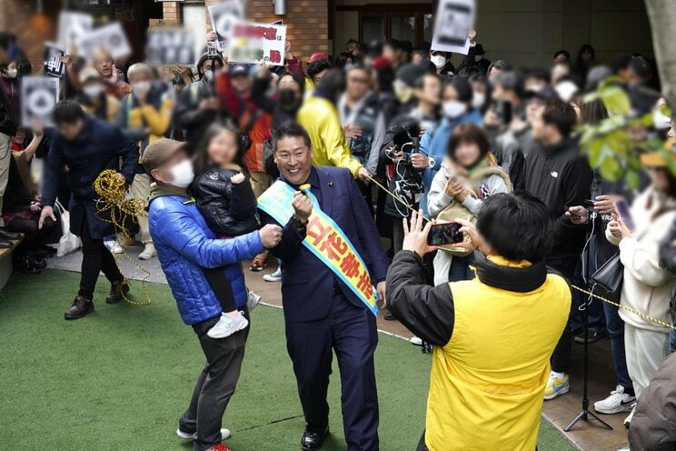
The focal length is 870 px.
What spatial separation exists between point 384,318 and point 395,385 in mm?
1261

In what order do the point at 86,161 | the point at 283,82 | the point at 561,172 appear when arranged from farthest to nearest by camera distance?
the point at 86,161
the point at 561,172
the point at 283,82

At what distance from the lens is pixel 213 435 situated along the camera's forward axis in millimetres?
4625

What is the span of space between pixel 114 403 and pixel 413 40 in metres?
4.74

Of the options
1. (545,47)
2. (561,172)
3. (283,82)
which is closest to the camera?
(283,82)

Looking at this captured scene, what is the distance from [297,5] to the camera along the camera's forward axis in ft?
14.3

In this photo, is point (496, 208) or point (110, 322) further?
point (110, 322)

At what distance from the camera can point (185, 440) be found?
194 inches

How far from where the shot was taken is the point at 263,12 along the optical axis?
309 centimetres

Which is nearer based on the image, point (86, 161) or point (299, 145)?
point (299, 145)

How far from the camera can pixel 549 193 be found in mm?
5355

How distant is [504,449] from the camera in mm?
3447

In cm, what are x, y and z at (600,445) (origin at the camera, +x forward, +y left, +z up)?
(482, -145, -121)

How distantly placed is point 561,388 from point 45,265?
5.02 metres

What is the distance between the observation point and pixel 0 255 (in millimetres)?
7297

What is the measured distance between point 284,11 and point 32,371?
4.02 metres

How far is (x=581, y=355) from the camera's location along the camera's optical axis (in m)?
6.10

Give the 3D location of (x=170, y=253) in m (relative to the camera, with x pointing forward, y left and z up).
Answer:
(4.38, 0.84, -0.14)

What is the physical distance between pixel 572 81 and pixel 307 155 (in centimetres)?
237

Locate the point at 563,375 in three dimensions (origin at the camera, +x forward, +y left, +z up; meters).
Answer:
(5.50, -1.42, -0.94)

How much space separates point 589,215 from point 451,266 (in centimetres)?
100

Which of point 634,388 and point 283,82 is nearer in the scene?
point 283,82

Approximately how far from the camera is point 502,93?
2.24 metres
